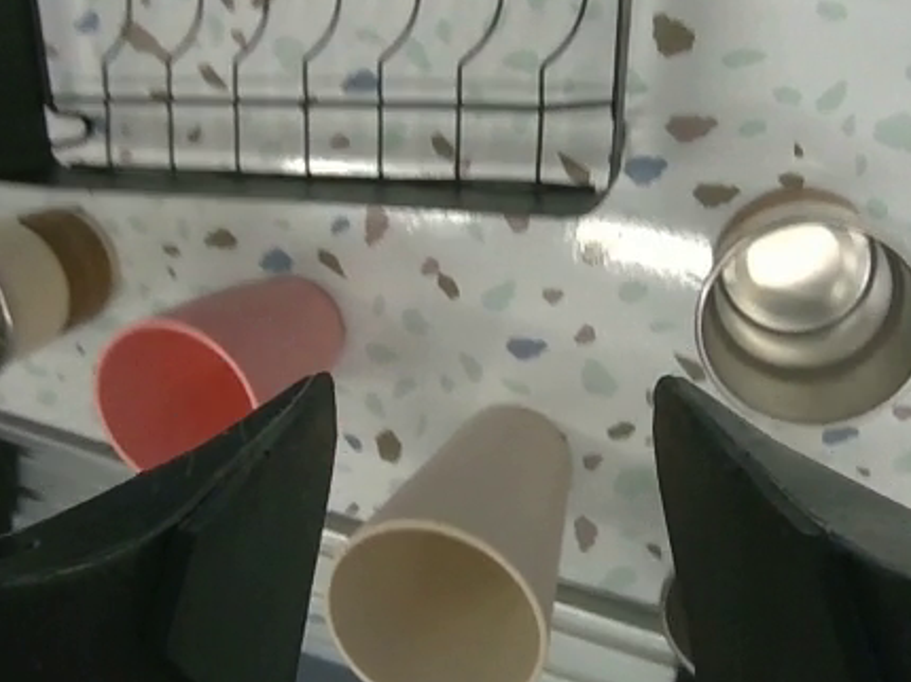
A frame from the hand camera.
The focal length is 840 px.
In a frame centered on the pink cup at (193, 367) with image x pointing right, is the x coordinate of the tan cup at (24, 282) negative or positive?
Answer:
negative
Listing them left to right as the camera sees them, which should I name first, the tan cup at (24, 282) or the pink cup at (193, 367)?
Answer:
the tan cup
